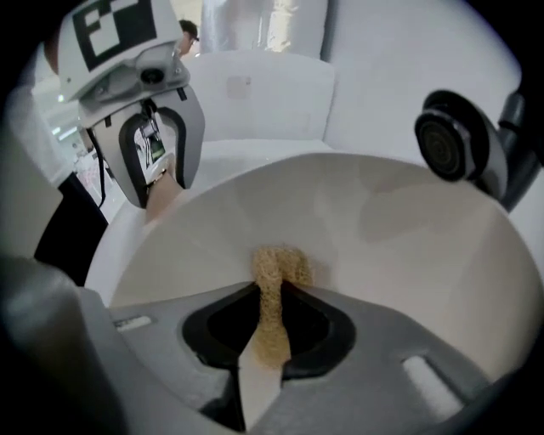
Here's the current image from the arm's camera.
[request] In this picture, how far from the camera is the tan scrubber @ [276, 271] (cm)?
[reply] 10cm
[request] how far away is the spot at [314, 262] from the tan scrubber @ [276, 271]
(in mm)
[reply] 36mm
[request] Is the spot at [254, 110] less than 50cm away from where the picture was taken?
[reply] yes
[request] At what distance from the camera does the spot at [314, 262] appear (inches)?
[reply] 4in
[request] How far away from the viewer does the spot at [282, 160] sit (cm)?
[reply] 7cm
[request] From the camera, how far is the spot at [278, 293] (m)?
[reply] 0.10m
